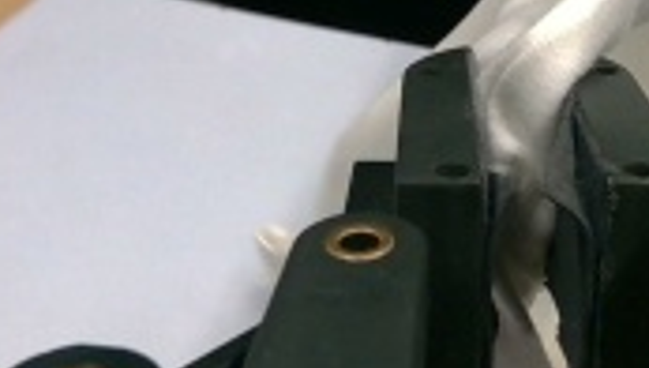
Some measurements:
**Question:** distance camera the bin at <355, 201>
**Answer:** not in the image

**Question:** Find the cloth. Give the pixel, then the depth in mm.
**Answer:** <594, 16>, 102 mm

